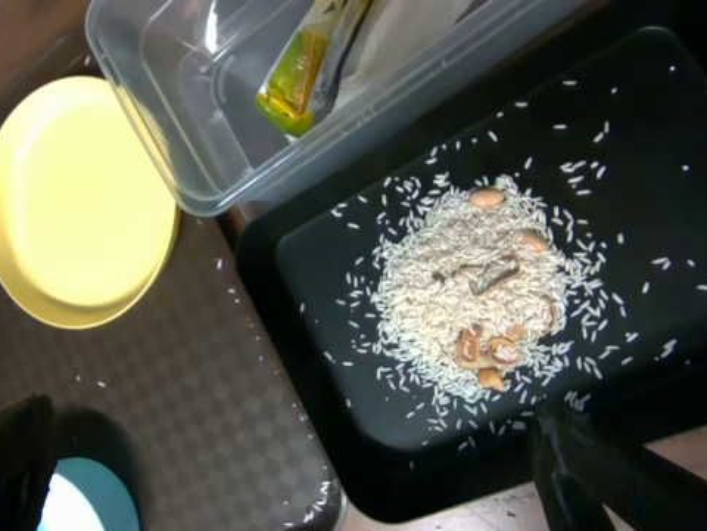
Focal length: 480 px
Should someone behind the camera, looking the same way, grab the yellow plate at <80, 211> with their right or left hand if they want to reach across their body?

right

To drag the brown serving tray at <192, 421> away from the centre of the photo, which way should it be pulled, right or left?

left

